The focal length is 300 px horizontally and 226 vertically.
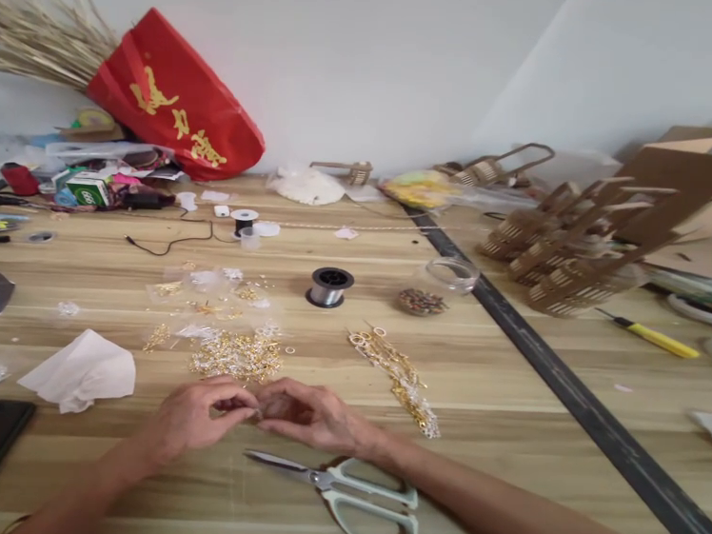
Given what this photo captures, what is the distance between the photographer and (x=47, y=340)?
297 mm

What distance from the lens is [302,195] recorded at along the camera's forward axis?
2.859 feet

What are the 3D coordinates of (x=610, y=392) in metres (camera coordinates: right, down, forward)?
(0.329, 0.233, 0.519)

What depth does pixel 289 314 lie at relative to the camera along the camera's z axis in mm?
469

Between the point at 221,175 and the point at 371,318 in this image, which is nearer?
the point at 371,318

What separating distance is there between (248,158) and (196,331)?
0.715 m

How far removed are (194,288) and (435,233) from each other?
60.6 centimetres

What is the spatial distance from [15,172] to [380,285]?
0.933m

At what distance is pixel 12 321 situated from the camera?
0.304m

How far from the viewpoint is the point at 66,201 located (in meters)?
0.570

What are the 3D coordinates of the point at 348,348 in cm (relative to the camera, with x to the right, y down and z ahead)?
(-0.9, 15.9, 44.5)

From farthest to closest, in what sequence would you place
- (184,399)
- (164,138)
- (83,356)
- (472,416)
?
(164,138)
(472,416)
(83,356)
(184,399)

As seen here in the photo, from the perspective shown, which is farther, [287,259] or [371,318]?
[287,259]

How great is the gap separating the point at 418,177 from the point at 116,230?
0.830 m

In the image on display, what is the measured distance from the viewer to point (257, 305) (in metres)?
0.464

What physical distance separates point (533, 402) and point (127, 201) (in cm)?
89.8

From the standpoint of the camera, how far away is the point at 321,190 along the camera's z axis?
2.931ft

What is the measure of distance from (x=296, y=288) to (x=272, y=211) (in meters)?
0.350

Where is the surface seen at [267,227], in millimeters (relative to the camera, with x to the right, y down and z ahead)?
(-201, -123, 680)

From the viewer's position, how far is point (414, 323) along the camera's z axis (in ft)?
1.744

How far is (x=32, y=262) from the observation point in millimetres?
407

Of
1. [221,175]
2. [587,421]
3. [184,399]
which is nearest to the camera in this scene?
[184,399]

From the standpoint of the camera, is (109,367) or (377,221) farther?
(377,221)
